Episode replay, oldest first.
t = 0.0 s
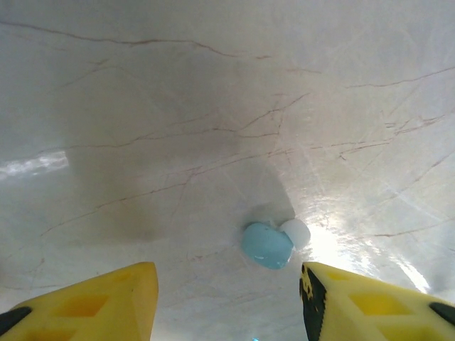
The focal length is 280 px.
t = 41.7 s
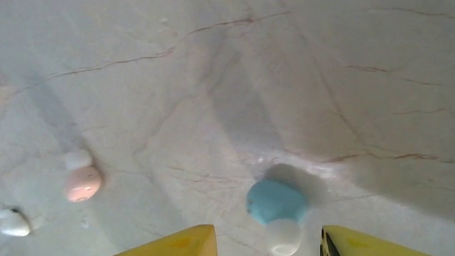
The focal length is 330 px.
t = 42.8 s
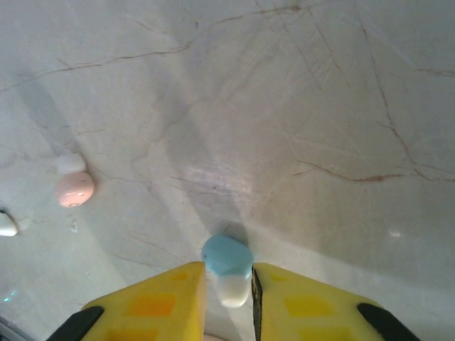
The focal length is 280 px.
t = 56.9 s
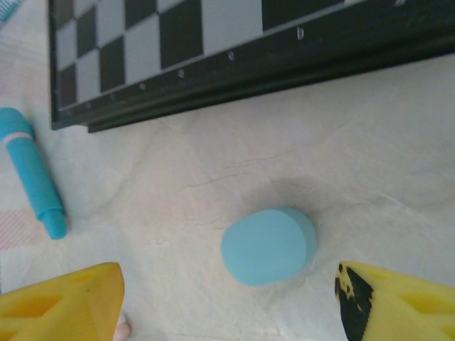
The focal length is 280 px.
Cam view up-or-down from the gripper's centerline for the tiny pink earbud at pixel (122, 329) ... Down.
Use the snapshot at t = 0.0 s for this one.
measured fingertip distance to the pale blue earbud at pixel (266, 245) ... 0.018 m.
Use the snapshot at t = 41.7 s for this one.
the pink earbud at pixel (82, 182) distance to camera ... 0.159 m.
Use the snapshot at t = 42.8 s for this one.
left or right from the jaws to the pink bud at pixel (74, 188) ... Left.
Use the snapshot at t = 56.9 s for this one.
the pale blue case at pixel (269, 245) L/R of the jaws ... Right.
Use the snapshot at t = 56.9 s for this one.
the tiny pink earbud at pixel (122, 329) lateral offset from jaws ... 0.106 m left.
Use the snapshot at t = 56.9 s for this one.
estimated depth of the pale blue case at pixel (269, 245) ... 0.159 m.
